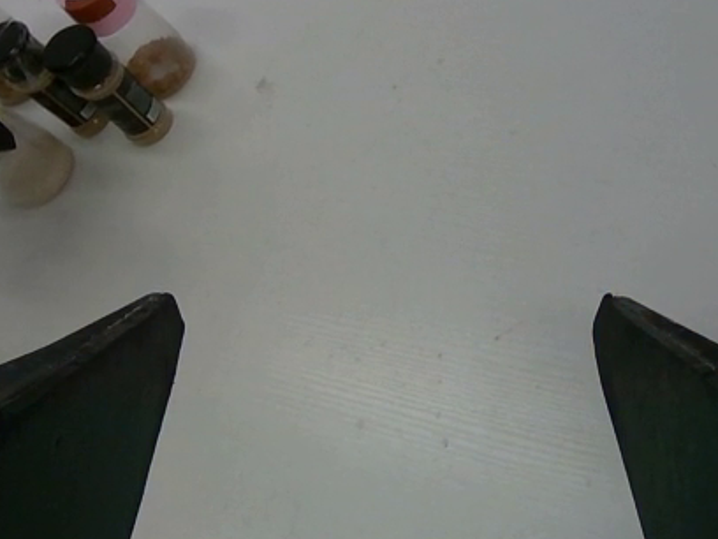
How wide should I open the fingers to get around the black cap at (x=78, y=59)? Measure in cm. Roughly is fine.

about 4 cm

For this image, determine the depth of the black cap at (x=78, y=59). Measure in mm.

about 462 mm

